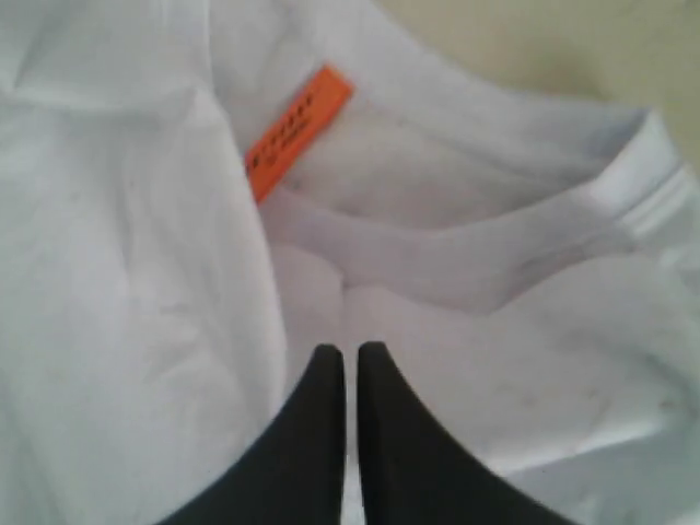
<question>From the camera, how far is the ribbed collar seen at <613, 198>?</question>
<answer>approx. 170 mm</answer>
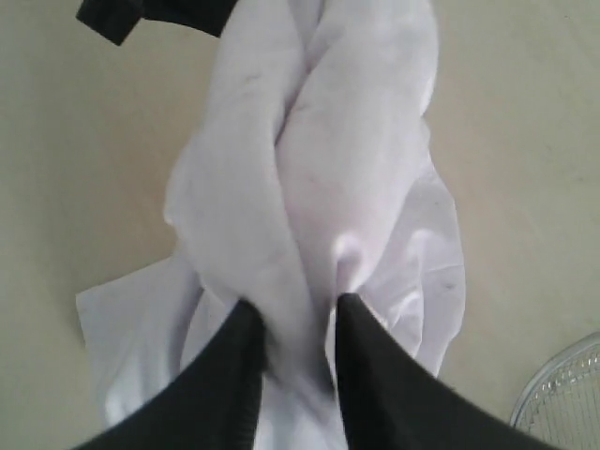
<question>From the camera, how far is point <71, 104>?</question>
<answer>approx. 427 mm</answer>
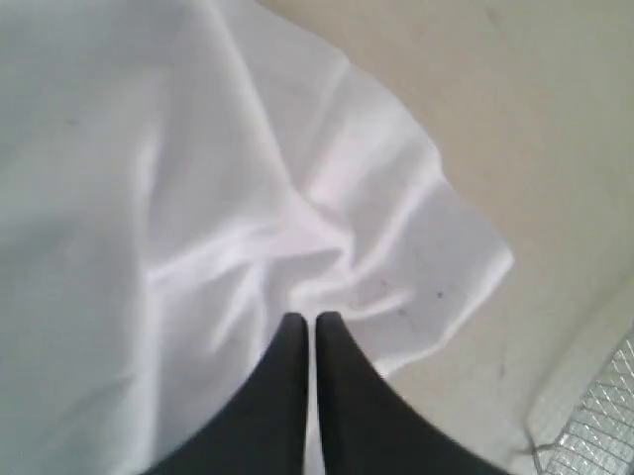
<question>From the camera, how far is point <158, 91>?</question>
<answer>approx. 150 mm</answer>
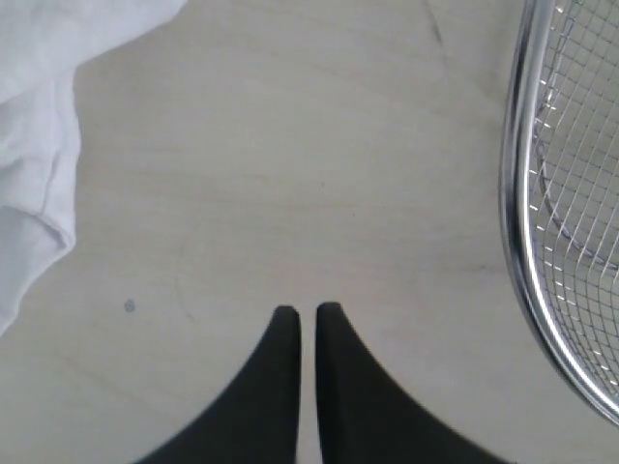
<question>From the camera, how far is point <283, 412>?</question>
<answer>approx. 71 mm</answer>
